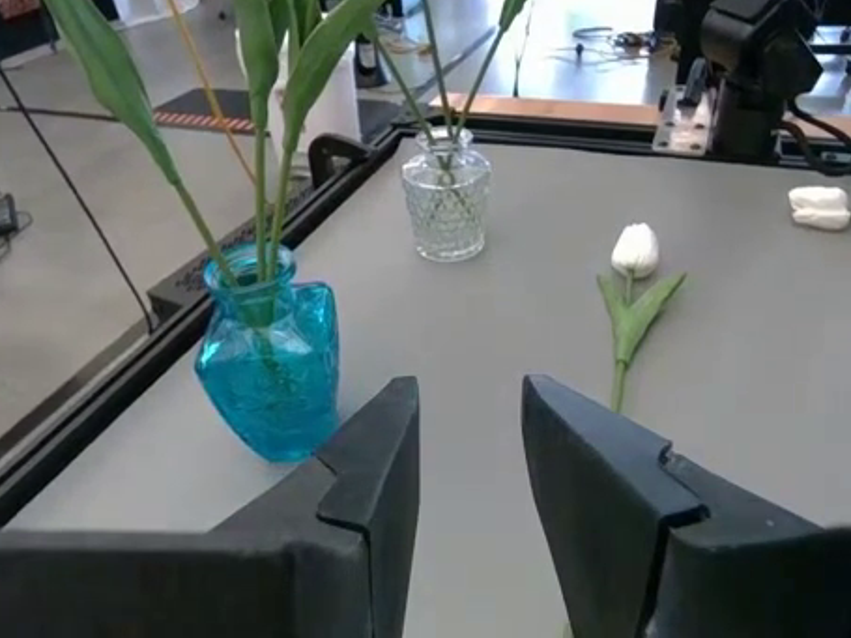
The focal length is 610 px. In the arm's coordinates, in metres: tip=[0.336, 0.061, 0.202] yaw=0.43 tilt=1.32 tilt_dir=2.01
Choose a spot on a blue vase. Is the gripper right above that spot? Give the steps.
Blue vase: at (272, 367)
Where the gripper would land: below the picture
Error right in the picture ≈ -0.088 m
Error up in the picture ≈ 0.156 m
Picture right, in the arm's axes = (cos(yaw), sin(yaw)) = (cos(0.43), sin(0.43)) = (0.909, 0.417)
Picture up, in the arm's axes = (-sin(yaw), cos(yaw)) = (-0.417, 0.909)
Move = error right × picture right + error up × picture up = -0.088 × (0.909, 0.417) + 0.156 × (-0.417, 0.909) = (-0.145, 0.105) m
Target = tip + move = (0.336, 0.061) + (-0.145, 0.105) = (0.191, 0.166) m
Length of the move = √((-0.145)² + 0.105²) = 0.179 m
Lined up (within 0.02 m)? 0.179 ≥ 0.02, so no
